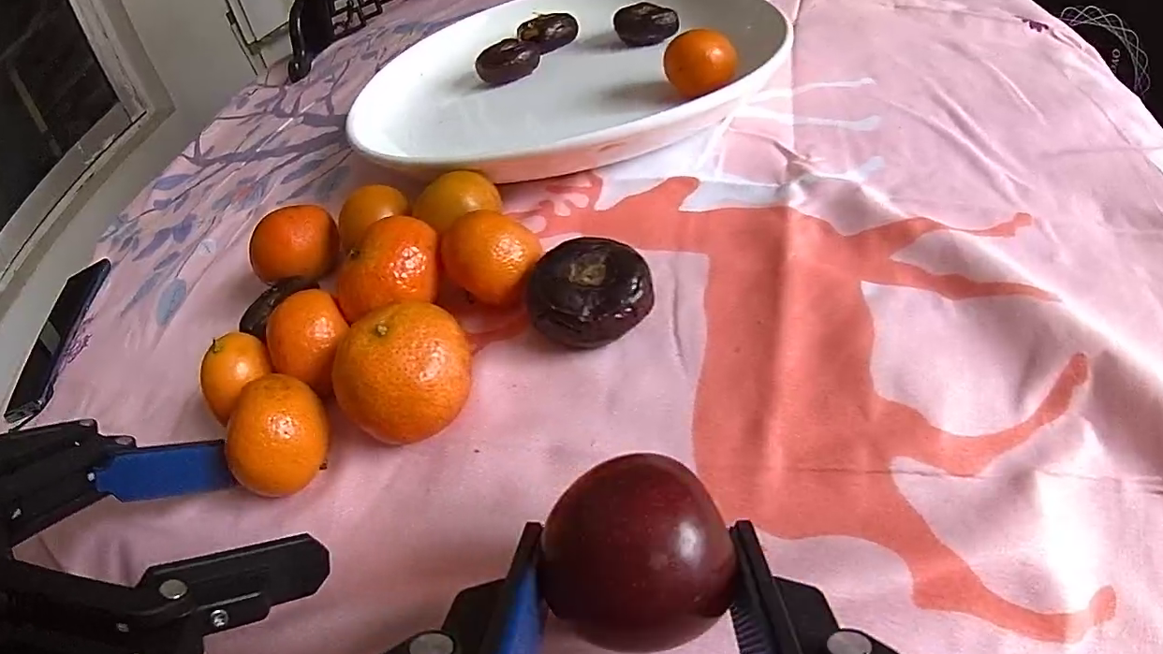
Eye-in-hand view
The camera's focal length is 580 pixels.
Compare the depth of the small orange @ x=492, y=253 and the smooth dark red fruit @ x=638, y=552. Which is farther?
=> the small orange
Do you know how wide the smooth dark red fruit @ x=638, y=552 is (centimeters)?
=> 3.6 cm wide.
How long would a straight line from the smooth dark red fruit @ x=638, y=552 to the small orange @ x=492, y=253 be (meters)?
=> Estimated: 0.126 m.
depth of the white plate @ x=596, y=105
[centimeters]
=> Maybe 27.6 cm.
